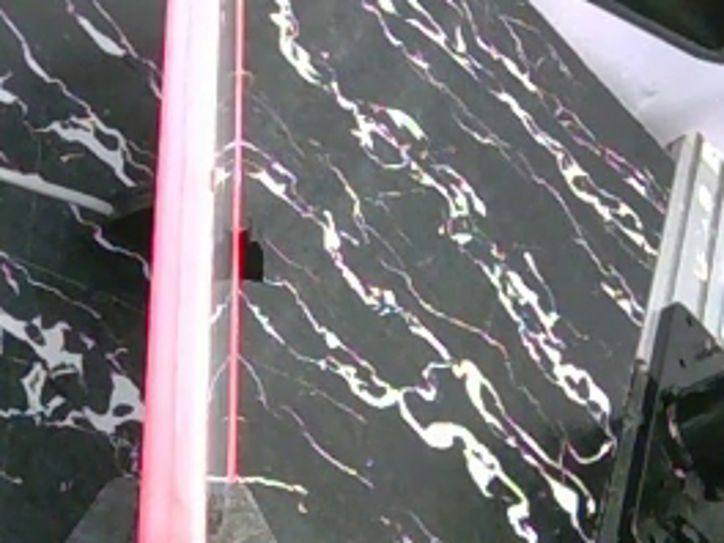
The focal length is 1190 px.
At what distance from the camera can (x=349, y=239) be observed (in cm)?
57.3

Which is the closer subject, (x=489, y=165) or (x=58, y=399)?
(x=58, y=399)

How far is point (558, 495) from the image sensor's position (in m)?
0.598

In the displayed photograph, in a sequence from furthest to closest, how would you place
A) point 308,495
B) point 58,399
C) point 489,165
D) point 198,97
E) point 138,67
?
point 489,165
point 138,67
point 308,495
point 58,399
point 198,97

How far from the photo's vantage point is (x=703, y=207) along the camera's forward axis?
2.811ft

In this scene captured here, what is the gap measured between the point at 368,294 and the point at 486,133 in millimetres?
185

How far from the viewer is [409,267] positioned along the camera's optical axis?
598mm

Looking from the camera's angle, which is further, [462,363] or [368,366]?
[462,363]

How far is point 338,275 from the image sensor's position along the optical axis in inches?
21.85

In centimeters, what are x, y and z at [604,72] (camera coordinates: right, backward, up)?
(16.4, -86.7, 13.6)

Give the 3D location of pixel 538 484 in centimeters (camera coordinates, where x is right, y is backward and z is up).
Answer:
(8.4, -58.9, -10.4)

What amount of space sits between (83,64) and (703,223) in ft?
1.614

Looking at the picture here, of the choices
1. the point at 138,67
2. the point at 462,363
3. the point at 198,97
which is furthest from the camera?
the point at 462,363

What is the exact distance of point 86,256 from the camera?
452 millimetres

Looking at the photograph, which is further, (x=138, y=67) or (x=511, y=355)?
(x=511, y=355)

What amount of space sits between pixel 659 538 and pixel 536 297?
14.2 cm

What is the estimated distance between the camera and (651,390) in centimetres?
69.0

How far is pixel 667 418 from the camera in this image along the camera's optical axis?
67.7 centimetres

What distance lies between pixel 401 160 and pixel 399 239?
0.055 metres

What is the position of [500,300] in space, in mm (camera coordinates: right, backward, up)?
(70, -639, -16)

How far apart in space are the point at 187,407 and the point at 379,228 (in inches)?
19.21

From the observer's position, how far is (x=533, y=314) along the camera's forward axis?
0.657 metres

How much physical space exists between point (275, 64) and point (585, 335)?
0.233 m
